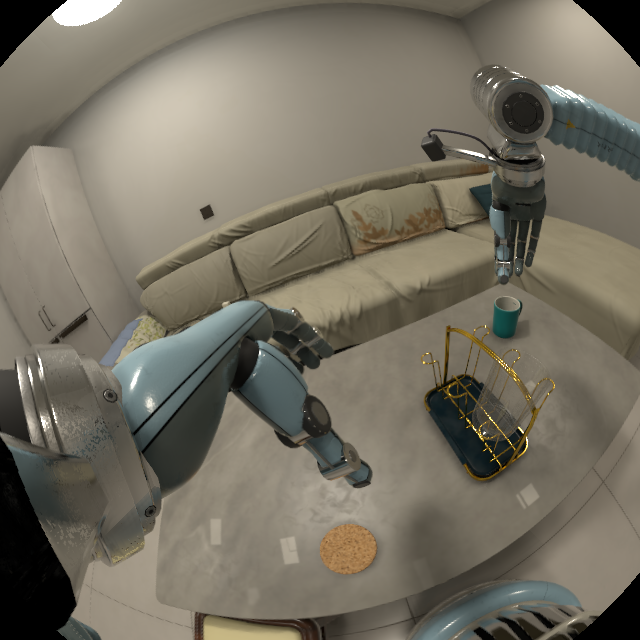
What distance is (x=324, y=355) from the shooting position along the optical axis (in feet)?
0.790

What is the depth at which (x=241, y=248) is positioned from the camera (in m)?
1.416

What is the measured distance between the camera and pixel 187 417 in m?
0.055

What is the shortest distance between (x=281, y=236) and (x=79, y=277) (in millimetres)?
1493

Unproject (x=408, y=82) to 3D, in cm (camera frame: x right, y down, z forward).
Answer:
(74.7, -200.6, 128.0)

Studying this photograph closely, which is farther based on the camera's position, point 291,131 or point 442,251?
point 291,131

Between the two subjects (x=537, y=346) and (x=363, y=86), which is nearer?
(x=537, y=346)

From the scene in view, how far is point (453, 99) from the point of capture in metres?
1.368

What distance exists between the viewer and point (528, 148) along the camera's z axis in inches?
4.91

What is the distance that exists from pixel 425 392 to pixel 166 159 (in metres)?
2.101

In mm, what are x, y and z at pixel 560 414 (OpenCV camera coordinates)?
(515, 202, 316)

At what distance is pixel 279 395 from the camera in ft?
0.342

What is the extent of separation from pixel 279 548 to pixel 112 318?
1902 millimetres

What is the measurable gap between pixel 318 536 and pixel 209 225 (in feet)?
6.233

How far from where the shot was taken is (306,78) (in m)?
1.202

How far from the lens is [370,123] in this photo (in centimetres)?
145.7

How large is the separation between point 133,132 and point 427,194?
2286 mm

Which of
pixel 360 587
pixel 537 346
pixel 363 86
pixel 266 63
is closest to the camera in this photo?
pixel 360 587

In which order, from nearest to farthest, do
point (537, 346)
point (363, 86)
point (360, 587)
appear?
point (360, 587) < point (537, 346) < point (363, 86)

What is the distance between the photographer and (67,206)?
0.984m

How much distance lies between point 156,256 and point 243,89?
1.471m

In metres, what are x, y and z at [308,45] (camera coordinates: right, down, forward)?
(-0.089, -2.128, 1.035)

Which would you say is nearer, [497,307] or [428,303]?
[497,307]
